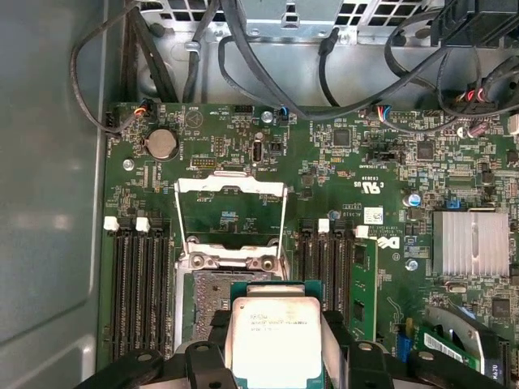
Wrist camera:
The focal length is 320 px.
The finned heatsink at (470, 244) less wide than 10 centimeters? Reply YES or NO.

YES

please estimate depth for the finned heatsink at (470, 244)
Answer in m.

Roughly 0.206 meters

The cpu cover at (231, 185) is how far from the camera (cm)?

Roughly 21.8 centimeters

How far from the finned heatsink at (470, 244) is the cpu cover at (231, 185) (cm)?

Roughly 16.1 centimeters

